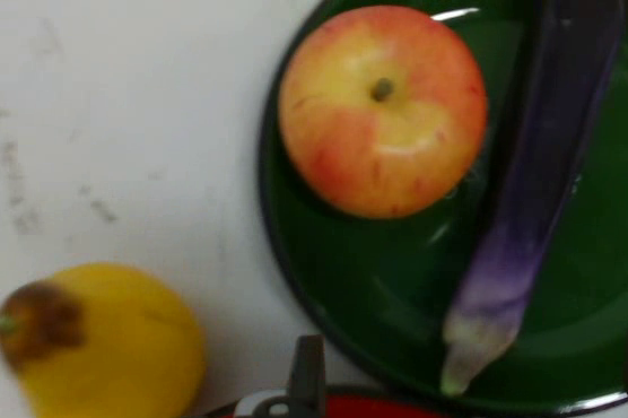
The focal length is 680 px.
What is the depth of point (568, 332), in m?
0.29
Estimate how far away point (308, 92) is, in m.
0.26
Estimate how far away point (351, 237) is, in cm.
30.9
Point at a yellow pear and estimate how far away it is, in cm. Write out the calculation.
Pixel: (108, 356)
Endpoints: (26, 396), (191, 311)
Apparent span = √((191 - 26)² + (396 - 311)²) = 186 px
Real span ≈ 7.0 cm
Depth = focal length · real span / apparent span = 680 · 7.0 / 186 = 25.6 cm
